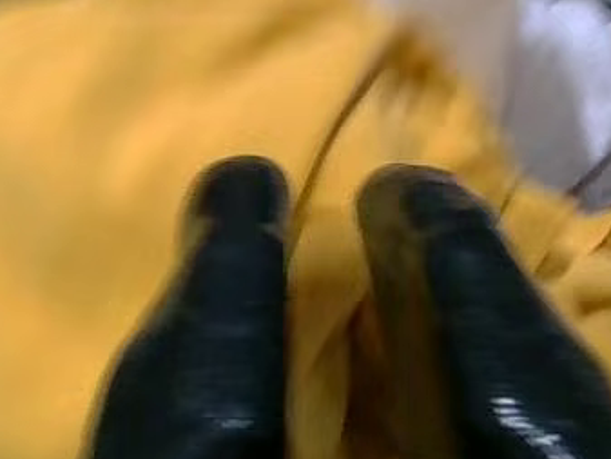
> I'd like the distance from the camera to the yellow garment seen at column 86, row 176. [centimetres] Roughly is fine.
13 centimetres
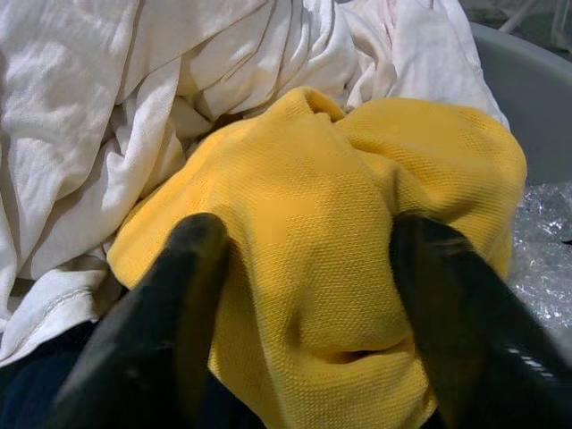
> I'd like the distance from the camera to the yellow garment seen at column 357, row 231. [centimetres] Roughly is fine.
9 centimetres
